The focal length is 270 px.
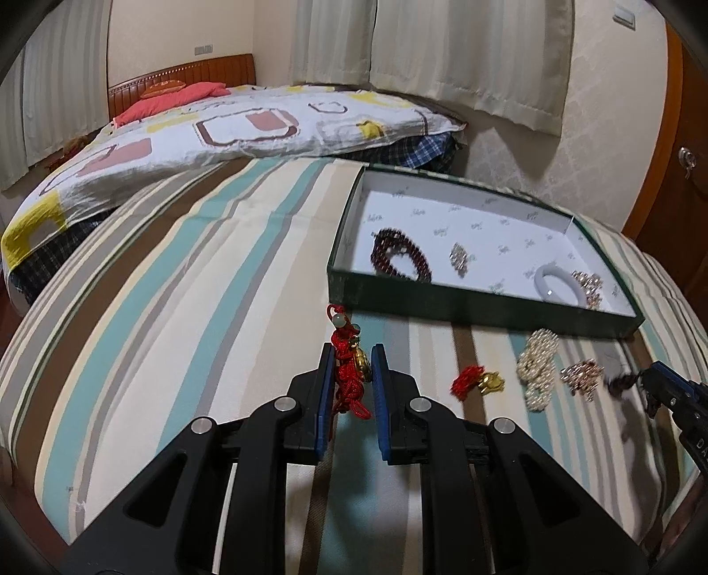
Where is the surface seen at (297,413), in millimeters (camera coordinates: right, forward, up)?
(-16, 69, -35)

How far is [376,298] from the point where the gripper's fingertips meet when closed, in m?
0.063

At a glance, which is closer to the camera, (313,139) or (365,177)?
(365,177)

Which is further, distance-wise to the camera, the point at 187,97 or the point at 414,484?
the point at 187,97

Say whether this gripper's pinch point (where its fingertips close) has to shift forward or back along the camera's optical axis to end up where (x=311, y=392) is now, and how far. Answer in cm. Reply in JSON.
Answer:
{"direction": "back", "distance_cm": 5.2}

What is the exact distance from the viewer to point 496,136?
2.646ft

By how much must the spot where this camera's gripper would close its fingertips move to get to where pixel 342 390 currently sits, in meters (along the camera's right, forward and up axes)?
(-0.004, -0.029, -0.006)

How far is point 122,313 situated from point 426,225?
317mm

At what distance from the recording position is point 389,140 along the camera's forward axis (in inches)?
28.86

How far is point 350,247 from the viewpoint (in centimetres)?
24.7

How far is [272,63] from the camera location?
5.487 ft

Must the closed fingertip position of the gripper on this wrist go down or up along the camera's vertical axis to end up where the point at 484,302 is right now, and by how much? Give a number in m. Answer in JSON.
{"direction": "up", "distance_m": 0.023}

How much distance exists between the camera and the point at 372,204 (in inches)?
12.47

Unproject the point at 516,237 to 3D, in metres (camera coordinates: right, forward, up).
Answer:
(0.206, 0.298, 0.061)

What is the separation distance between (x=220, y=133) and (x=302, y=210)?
0.429 metres

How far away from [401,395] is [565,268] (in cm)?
30.9

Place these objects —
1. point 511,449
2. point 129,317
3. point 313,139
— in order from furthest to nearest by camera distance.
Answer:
point 313,139, point 129,317, point 511,449

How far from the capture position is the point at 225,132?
0.519m

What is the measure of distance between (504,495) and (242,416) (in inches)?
5.35

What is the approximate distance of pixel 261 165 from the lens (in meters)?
0.420

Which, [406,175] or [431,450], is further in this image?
[406,175]

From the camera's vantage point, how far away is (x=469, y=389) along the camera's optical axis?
0.152 meters

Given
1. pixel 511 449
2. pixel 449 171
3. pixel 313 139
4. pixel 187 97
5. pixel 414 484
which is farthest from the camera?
pixel 187 97

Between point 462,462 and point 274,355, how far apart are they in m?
0.137

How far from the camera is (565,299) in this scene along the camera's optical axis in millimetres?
220

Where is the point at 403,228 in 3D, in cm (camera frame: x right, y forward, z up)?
(5.2, 28.2, 6.1)

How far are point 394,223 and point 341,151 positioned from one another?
0.470 metres
